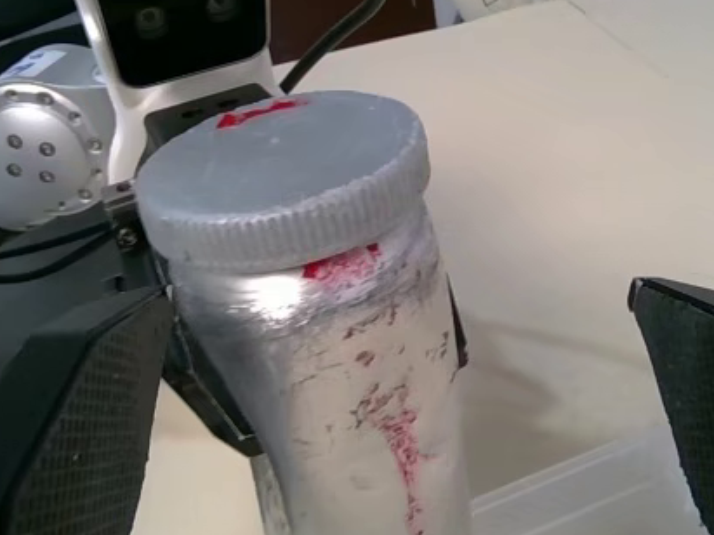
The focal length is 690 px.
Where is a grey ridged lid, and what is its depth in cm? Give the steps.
Pixel: (284, 183)
Opposite edges: (145, 225), (424, 139)
Size in pixels = √((424 - 145)² + (225 - 139)²) = 292 px
Real size ≈ 4.4 cm
Distance from the camera = focal length · real size / size in pixels = 690 · 4.4 / 292 = 10.4 cm
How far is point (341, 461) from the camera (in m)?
0.114
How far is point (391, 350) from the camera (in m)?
0.107
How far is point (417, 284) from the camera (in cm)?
10.7
